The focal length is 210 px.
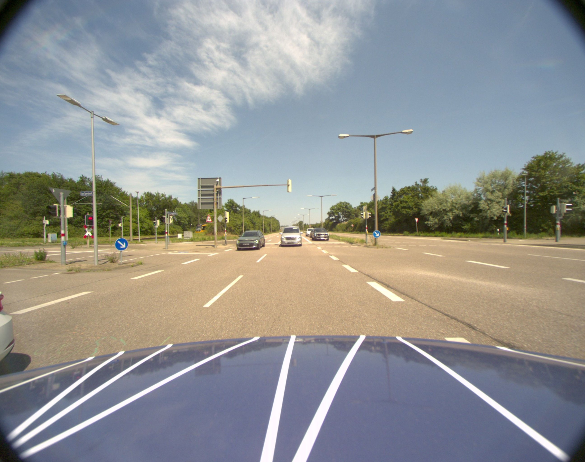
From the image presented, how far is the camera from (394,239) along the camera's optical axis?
2326 cm

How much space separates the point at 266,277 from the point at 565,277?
29.5 feet

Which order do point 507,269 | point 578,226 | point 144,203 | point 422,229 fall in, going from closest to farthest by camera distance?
point 507,269 → point 578,226 → point 422,229 → point 144,203

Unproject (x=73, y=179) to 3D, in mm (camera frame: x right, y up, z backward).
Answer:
(-53561, 12995, -49937)

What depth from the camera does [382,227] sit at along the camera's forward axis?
4737cm

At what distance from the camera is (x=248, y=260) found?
37.7ft

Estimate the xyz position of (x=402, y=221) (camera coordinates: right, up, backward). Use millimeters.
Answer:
(22086, 2328, -41639)

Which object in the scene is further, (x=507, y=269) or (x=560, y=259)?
(x=560, y=259)

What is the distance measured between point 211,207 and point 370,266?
16100 millimetres

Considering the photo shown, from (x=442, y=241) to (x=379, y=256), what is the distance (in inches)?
458

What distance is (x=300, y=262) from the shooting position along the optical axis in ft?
32.8

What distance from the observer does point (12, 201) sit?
44.0 meters

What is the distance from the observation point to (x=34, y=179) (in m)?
44.0

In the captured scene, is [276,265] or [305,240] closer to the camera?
[276,265]

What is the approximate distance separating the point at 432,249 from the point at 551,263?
5477mm

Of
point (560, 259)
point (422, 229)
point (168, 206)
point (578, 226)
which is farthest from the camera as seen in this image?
point (168, 206)

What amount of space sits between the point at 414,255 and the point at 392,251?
2055mm

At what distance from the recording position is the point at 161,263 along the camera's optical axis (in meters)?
11.1

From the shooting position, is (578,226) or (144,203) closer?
(578,226)

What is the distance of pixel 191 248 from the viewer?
19.0 m

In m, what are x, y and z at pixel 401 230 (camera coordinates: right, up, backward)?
(21.95, 0.47, -41.88)

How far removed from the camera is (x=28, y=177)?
4461cm

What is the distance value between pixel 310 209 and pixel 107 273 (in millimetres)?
68456
